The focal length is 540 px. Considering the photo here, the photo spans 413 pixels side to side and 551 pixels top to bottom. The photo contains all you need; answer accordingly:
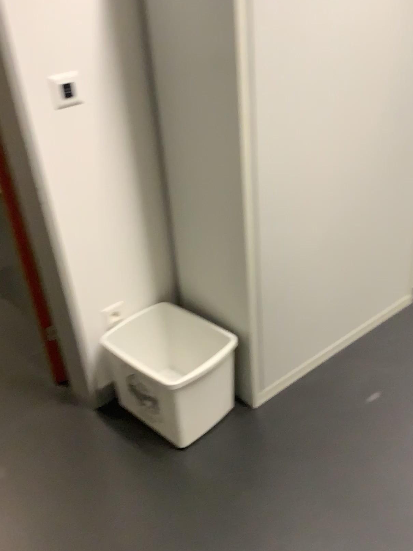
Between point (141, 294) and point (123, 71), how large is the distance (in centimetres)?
81

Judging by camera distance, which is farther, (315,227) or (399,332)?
(399,332)

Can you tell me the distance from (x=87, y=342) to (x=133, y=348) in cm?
21

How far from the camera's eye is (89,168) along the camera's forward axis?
1.74 metres

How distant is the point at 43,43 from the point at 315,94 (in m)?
0.81

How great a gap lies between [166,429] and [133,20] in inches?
51.9

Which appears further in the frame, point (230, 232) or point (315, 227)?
point (315, 227)

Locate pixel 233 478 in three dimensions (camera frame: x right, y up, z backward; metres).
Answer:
(0.09, -0.65, -1.74)

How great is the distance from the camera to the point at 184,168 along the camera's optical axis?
1701 millimetres

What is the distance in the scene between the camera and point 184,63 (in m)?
1.51

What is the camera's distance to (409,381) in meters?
2.07

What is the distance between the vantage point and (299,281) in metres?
1.96

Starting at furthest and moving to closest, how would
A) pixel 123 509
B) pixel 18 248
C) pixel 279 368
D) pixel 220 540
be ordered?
pixel 279 368 → pixel 18 248 → pixel 123 509 → pixel 220 540

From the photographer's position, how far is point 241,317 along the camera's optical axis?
5.89 ft

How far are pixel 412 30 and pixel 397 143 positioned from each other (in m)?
0.40

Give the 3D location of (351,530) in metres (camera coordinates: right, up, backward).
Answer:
(0.41, -0.72, -1.55)

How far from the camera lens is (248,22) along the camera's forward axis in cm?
139

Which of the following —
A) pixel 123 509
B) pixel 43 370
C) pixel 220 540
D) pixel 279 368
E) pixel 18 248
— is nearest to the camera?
pixel 220 540

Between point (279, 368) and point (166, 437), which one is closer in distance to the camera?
point (166, 437)

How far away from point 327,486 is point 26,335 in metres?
1.52

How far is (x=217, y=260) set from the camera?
1.76 metres

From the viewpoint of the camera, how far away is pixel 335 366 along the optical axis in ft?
7.13

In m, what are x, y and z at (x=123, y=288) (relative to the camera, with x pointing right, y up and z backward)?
(-0.31, -0.05, -2.01)
